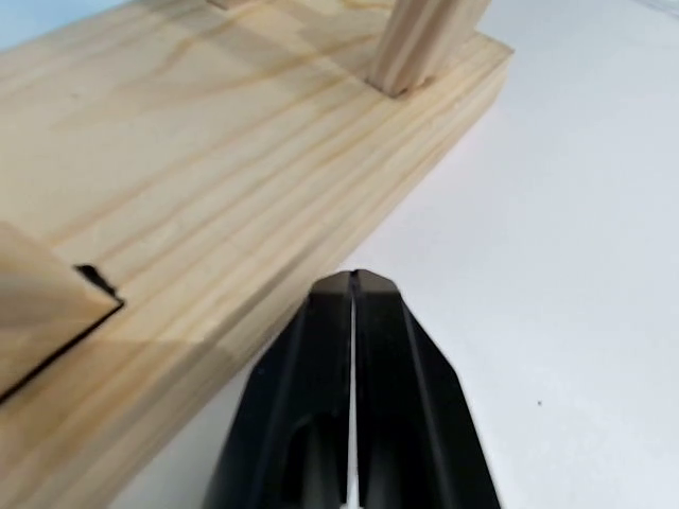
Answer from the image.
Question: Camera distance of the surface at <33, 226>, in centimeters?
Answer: Approx. 9.1 cm

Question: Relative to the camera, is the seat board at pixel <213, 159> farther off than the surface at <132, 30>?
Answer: Nope

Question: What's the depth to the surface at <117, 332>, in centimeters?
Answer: Approx. 7.9 cm

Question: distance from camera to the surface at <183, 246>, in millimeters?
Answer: Approx. 92 mm

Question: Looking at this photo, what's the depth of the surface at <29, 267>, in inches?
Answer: Approx. 2.5 in

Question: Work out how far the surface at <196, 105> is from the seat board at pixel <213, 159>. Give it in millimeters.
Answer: Approx. 31 mm

